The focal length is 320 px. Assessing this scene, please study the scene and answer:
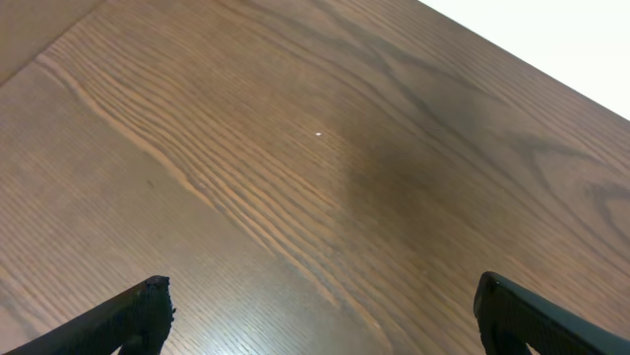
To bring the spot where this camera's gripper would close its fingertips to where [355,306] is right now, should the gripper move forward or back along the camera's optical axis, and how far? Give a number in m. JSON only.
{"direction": "forward", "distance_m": 0.205}

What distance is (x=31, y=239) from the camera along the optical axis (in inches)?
12.47

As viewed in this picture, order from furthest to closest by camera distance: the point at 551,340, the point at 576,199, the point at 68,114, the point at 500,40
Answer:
the point at 500,40, the point at 68,114, the point at 576,199, the point at 551,340

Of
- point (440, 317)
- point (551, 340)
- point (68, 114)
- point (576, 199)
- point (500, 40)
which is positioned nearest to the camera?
point (551, 340)

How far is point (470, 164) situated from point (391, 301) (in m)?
0.165

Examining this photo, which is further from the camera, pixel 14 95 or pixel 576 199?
pixel 14 95

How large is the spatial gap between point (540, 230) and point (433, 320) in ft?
0.473

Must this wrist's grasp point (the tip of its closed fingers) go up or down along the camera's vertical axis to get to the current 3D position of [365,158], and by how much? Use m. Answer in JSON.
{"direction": "up", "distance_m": 0.055}

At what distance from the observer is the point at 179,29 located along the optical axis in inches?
15.25

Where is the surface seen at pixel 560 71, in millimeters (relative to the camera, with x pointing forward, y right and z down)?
(369, 284, -124)

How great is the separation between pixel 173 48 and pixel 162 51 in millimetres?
13

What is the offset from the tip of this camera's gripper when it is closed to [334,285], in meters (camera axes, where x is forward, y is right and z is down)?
(0.210, 0.017, 0.069)

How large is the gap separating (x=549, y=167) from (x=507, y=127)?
0.196 ft

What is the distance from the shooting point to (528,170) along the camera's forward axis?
13.30 inches

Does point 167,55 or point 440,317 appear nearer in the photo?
point 440,317

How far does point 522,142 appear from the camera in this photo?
0.346m

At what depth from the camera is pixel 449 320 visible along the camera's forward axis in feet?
0.975

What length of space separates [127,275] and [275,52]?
286mm

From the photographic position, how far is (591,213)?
0.325m

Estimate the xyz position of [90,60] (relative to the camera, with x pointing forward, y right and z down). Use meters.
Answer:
(0.375, -0.269, -0.139)

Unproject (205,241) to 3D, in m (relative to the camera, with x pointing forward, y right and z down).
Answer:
(0.317, -0.111, 0.062)

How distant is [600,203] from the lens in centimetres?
32.8

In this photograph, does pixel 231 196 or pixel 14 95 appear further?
pixel 14 95

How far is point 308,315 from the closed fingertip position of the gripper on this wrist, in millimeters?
224

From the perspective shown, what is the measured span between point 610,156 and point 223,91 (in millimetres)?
431

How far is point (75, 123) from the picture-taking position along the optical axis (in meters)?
0.352

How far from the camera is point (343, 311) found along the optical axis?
29.9 cm
